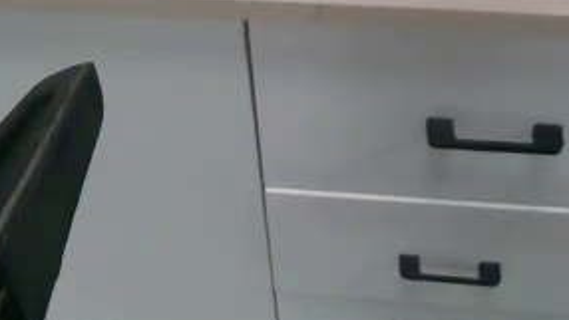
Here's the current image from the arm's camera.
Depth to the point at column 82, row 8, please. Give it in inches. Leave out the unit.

15.9

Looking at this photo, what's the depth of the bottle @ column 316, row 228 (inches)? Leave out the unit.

not in view

